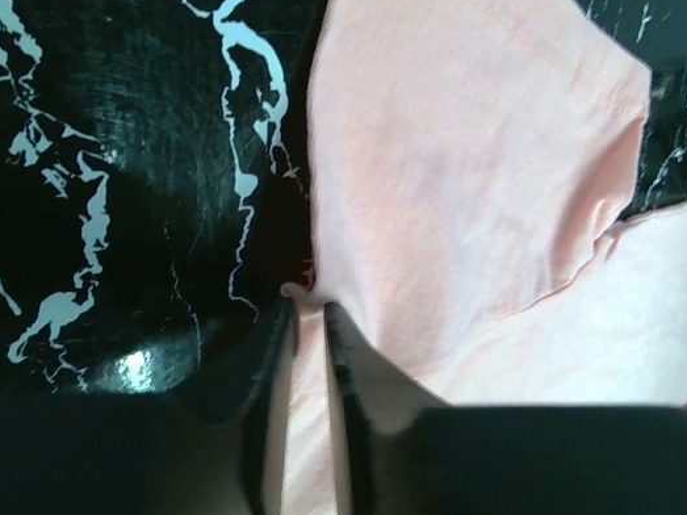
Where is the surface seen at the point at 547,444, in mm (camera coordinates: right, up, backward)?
(13, -12, -33)

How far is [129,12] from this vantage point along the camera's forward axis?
0.11 m

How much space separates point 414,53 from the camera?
0.16 metres

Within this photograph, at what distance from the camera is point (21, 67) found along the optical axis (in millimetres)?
98

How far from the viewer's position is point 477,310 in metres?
0.23

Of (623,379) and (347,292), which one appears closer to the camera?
(347,292)

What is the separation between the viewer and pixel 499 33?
181 millimetres

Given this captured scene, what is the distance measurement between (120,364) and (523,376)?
21.3 centimetres

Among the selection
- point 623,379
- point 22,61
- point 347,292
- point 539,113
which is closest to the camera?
point 22,61

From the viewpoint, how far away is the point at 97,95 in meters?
0.11

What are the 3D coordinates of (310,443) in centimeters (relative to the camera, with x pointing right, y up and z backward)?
(-1.2, -6.5, -18.0)

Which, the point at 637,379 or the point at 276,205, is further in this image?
the point at 637,379

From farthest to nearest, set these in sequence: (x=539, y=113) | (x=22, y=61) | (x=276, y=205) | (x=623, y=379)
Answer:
1. (x=623, y=379)
2. (x=539, y=113)
3. (x=276, y=205)
4. (x=22, y=61)

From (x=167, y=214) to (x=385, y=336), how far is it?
0.320 feet

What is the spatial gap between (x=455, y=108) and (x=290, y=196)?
7.1 cm

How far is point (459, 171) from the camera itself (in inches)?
7.50

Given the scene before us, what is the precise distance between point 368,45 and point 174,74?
0.198 ft

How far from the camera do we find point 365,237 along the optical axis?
0.17m

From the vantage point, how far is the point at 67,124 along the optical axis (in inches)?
4.19

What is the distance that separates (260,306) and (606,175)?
183 mm

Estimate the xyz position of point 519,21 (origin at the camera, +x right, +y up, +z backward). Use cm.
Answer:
(6.3, 8.5, -18.5)

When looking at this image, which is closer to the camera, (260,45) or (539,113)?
(260,45)

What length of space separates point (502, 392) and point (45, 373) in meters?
0.21
